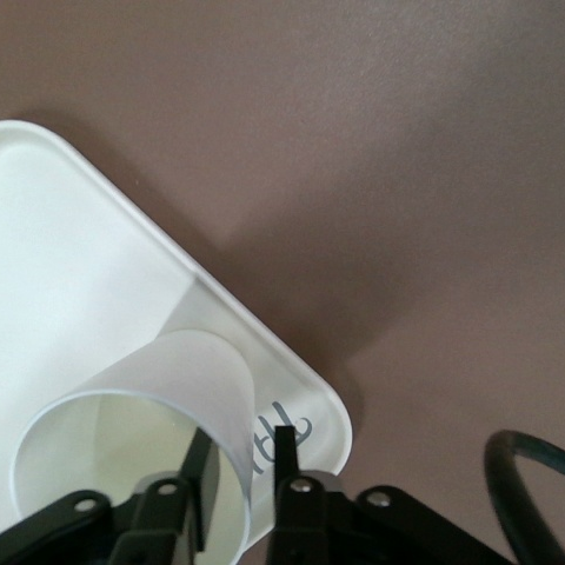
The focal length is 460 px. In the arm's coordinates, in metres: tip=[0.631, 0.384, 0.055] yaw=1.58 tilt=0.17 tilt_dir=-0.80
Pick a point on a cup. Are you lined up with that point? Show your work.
Cup: pixel (119, 430)
Spot straight below the gripper: (251, 425)
Error right in the image ≈ -0.057 m
Error up in the image ≈ -0.008 m
Image right, in the arm's axes = (cos(yaw), sin(yaw)) = (cos(1.58), sin(1.58)) = (-0.009, 1.000)
Image up, in the arm's axes = (-sin(yaw), cos(yaw)) = (-1.000, -0.009)
Move = error right * image right + error up * image up = -0.057 * (-0.009, 1.000) + (-0.008) * (-1.000, -0.009) = (0.009, -0.057) m
Goal = tip + move = (0.631, 0.384) + (0.009, -0.057) = (0.640, 0.327) m
Length of the move = sqrt(0.009^2 + (-0.057)^2) = 0.058 m
Lined up (within 0.02 m)? 0.058 >= 0.02, so no
